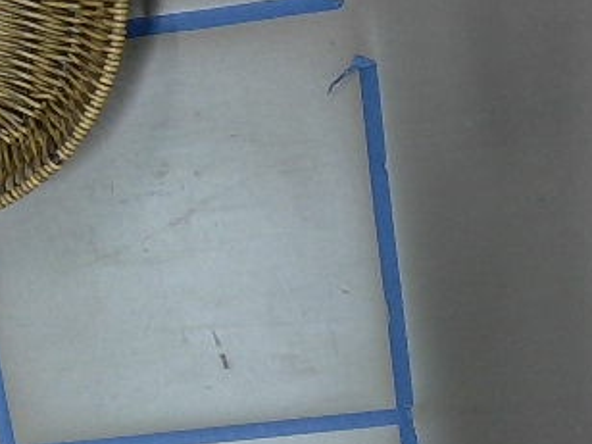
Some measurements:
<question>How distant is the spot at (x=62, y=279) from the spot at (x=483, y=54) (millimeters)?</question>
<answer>261 millimeters.</answer>
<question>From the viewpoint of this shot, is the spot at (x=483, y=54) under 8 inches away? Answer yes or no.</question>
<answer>No.</answer>
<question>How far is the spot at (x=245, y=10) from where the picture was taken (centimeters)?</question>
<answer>46.9 centimeters.</answer>
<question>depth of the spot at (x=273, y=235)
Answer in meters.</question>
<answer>0.489 meters.</answer>
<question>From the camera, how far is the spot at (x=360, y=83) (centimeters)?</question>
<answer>47.2 centimeters.</answer>
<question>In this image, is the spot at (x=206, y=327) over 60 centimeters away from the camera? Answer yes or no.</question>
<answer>No.</answer>
